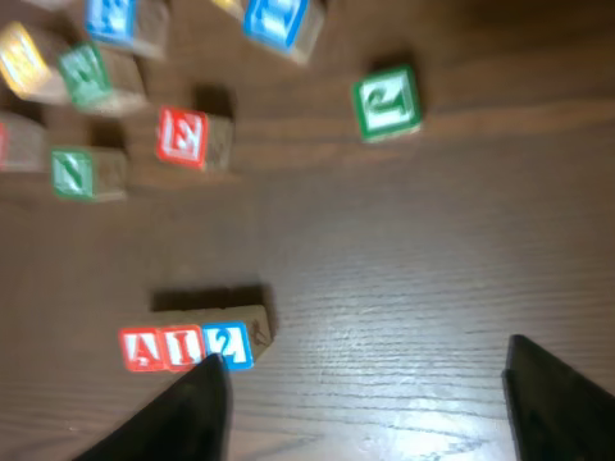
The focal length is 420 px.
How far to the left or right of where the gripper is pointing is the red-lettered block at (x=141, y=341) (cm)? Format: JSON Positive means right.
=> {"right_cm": -13.6}
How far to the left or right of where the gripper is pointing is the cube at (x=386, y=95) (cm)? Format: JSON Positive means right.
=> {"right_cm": 1.5}
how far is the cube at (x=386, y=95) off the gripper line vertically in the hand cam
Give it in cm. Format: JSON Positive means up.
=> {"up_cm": 4.5}
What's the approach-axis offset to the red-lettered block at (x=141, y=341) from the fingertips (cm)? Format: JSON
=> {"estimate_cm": 13.6}
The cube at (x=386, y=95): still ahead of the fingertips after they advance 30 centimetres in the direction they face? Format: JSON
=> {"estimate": false}
